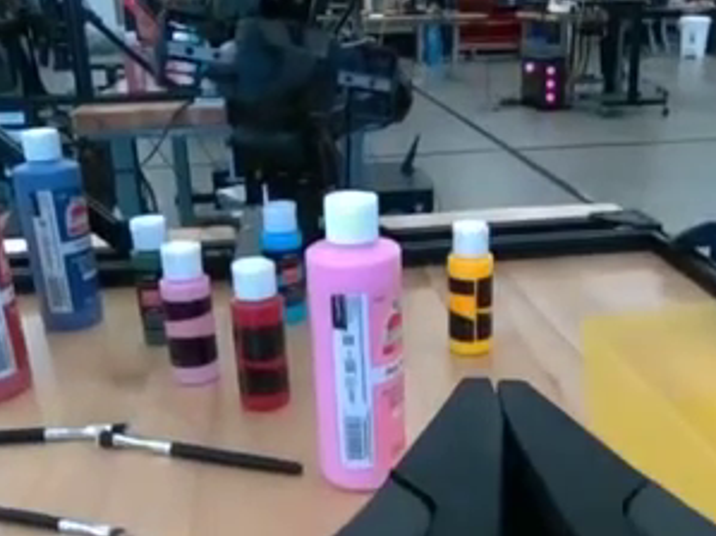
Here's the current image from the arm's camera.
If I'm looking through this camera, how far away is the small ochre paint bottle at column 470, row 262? Around 56.4 centimeters.
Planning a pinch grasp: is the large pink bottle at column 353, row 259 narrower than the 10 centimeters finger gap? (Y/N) Y.
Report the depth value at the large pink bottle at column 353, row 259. Its depth is about 38.8 centimeters.
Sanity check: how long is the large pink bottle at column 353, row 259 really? About 16.4 centimeters.
